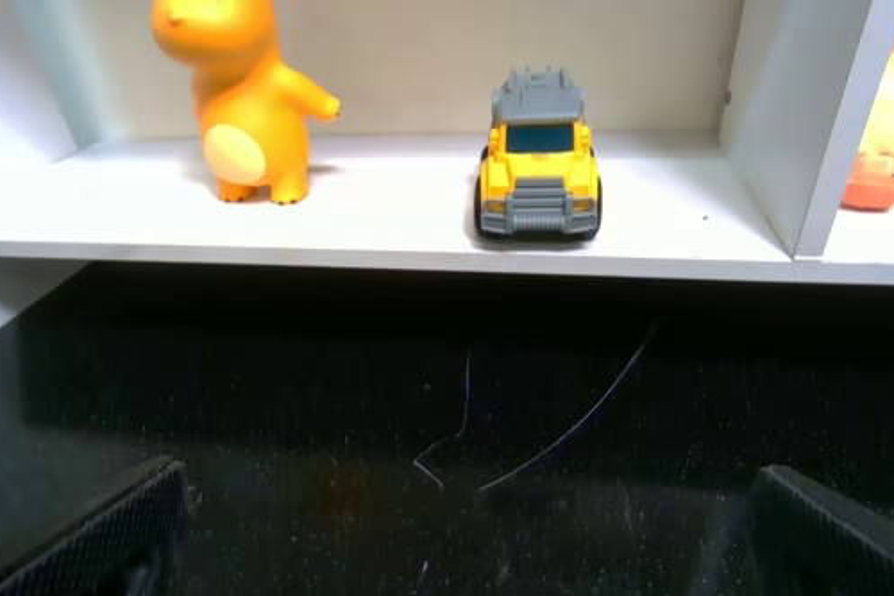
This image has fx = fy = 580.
[INFO] the yellow toy truck or the orange toy animal at column 256, row 99 farther away: the orange toy animal
[INFO] point-to-point distance the orange toy animal at column 256, row 99–the yellow toy truck at column 539, row 195: 17cm
[INFO] object width the yellow toy truck: 5cm
